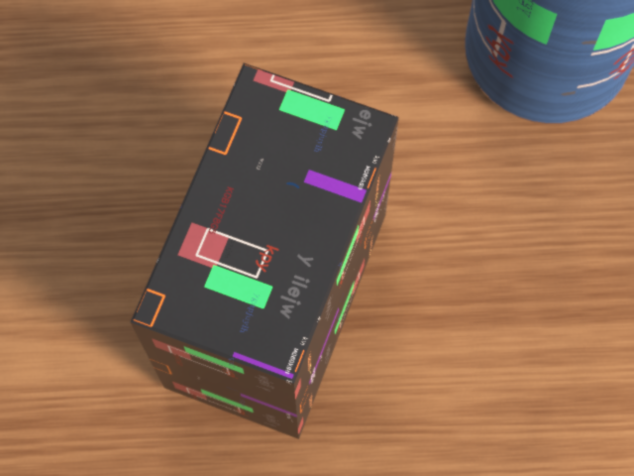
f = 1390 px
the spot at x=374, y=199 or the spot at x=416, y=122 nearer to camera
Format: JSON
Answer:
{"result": "spot at x=374, y=199"}
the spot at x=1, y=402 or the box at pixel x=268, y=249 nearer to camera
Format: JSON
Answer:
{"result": "box at pixel x=268, y=249"}
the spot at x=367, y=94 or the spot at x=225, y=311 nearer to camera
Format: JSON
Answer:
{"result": "spot at x=225, y=311"}
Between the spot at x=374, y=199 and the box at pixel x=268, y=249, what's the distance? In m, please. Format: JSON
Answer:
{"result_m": 0.042}
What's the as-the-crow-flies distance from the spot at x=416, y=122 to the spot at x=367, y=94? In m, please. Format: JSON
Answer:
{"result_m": 0.018}
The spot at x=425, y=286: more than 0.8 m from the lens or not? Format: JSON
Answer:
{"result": false}
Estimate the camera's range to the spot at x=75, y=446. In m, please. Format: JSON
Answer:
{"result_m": 0.405}
